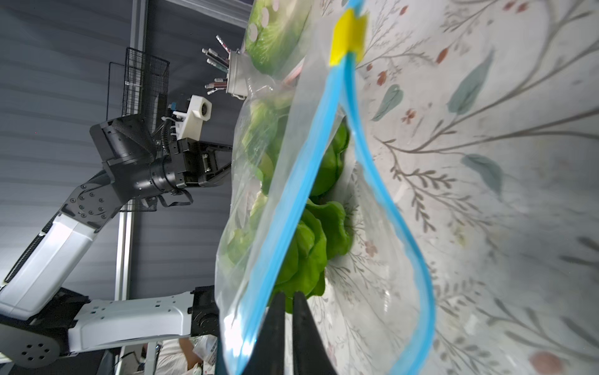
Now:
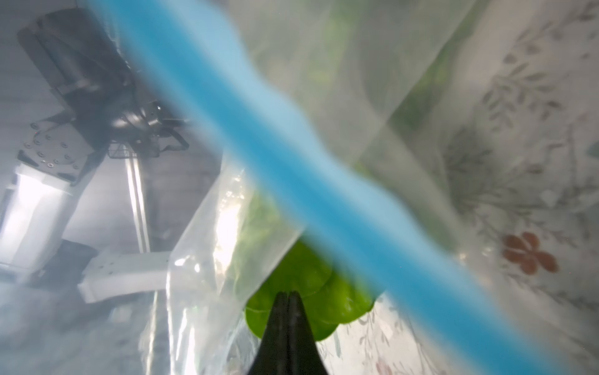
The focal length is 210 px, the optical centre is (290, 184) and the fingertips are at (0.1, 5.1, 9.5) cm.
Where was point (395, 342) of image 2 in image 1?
[335, 324]
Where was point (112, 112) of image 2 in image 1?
[142, 177]
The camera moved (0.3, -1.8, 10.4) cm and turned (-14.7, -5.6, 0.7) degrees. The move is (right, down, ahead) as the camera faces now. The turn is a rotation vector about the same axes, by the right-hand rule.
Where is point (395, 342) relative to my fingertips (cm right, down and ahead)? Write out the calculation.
Same point in image 1: (335, 324)
Lens distortion: small
Corrected for the turn = (335, 324) rotated by (14.7, 5.6, -0.7) degrees = (351, 258)
Shift in y = 258 - 342 = -84 px
Pixels from centre = 258 - 184 = 74 px
Depth = (focal length × move down - pixels from centre × move ahead) / shift = (210 × (-1.8) - 74 × 10.4) / (-84) = (-378 - 769.6) / (-84) = -1147.6 / (-84) = 13.7 cm
Right of the camera ≈ 6.9 cm
Down from the camera ≈ 9.6 cm
From the fingertips = (right, down, depth) - fingertips = (6.9, 9.6, 13.7) - (0.1, 5.1, 9.5) = (6.8, 4.5, 4.2) cm
Is that point where the fingertips would close? no
